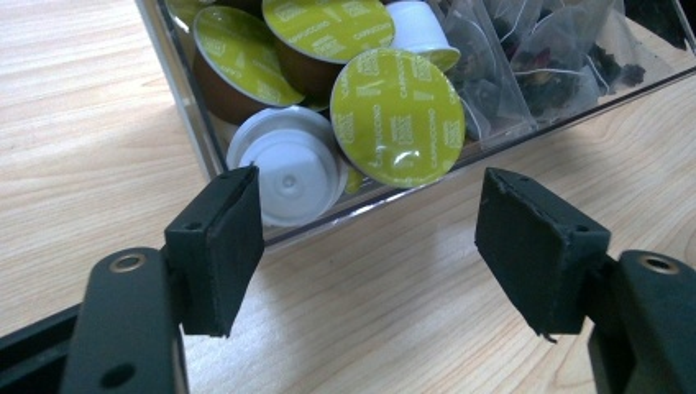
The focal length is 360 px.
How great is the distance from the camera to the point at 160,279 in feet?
0.210

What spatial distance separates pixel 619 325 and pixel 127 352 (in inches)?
3.27

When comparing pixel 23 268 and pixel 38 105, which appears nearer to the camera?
pixel 23 268

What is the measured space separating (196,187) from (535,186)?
0.182m

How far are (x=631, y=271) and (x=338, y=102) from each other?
3.60 inches

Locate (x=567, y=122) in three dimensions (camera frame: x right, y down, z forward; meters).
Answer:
(0.100, -0.033, 0.159)

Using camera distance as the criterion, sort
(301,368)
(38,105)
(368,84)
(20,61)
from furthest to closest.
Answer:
(20,61) → (38,105) → (301,368) → (368,84)

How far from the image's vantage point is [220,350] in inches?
6.40

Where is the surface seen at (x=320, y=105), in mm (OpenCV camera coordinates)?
(-11, -39, 155)

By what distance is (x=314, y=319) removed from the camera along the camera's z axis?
0.572ft

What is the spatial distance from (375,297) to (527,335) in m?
0.080

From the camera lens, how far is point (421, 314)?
7.12 inches

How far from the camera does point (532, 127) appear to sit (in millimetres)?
157

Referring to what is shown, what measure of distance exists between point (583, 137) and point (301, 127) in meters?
0.239

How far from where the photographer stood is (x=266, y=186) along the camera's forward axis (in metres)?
0.128

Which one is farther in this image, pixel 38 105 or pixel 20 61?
pixel 20 61

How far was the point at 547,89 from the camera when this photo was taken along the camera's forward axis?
180mm

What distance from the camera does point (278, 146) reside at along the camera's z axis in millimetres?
129

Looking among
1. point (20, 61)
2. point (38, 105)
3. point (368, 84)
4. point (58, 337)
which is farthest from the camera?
point (20, 61)

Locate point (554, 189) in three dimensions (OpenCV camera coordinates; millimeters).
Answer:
(139, -5, 237)

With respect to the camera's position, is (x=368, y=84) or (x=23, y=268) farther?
(x=23, y=268)

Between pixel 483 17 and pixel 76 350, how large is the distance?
0.211 meters

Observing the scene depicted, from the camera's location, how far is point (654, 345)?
0.170 ft
